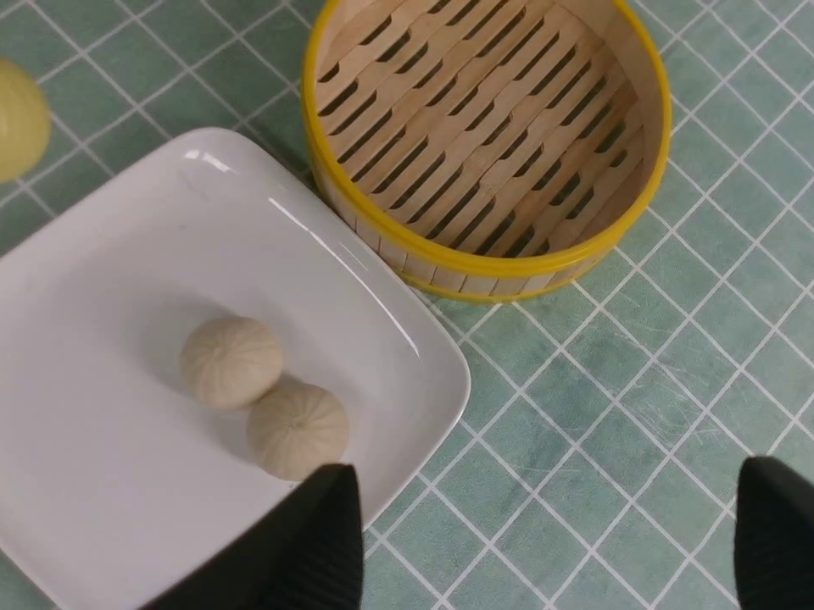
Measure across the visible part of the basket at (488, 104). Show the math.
Physical span ≈ 21.3 cm
Edge pixels: (309, 150), (667, 150)
Span in the image = 667 - 309 = 358 px
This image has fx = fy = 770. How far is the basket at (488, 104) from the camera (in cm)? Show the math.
Depth = focal length * physical span / span in the image = 770 * 21.3 / 358 = 45.8 cm
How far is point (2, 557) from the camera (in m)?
0.399
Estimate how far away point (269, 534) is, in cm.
9.3
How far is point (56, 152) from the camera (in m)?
0.462
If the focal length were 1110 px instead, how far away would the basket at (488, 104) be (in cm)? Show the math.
Depth = focal length * physical span / span in the image = 1110 * 21.3 / 358 = 66.0 cm
